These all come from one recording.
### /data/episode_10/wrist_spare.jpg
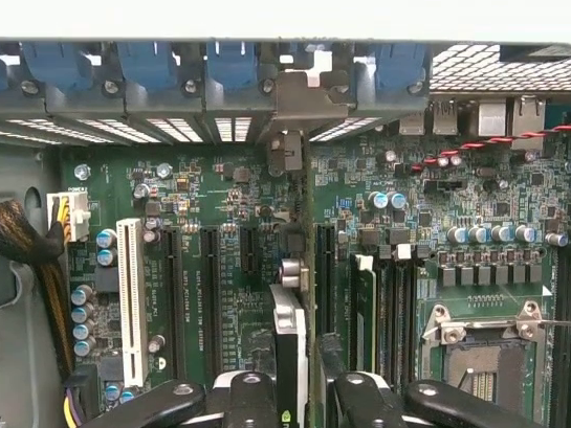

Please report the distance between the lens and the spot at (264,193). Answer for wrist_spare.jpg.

About 22.3 cm from the camera.

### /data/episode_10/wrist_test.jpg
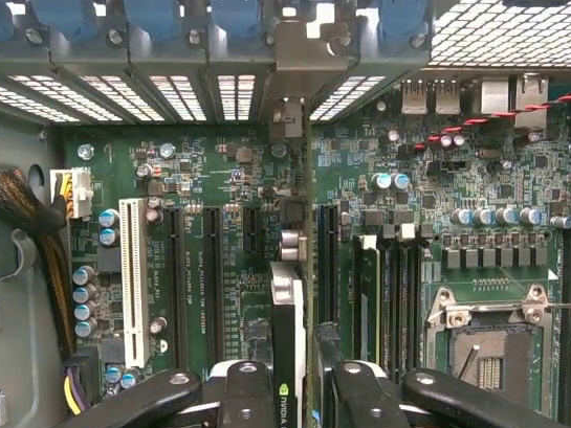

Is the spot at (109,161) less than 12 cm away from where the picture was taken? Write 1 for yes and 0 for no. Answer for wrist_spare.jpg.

0

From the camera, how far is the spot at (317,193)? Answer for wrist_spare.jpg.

22.6 cm or so.

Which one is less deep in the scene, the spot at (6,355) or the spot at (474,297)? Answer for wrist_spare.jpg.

The spot at (6,355) sits closer.

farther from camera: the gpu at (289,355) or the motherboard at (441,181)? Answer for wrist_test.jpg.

The motherboard, I'd say.

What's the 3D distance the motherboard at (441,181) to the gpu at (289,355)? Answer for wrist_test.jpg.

About 13.7 cm.

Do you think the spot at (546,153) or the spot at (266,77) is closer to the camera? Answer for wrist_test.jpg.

the spot at (266,77)

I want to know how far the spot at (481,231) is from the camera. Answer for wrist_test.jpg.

23.8 cm from the camera.

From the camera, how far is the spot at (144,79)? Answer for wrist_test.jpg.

12.4 cm.

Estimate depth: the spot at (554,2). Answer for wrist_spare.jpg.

7.6 cm or so.

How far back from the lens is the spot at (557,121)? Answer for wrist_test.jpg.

It's roughly 24.0 cm from the lens.

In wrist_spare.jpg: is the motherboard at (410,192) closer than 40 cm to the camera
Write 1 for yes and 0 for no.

1

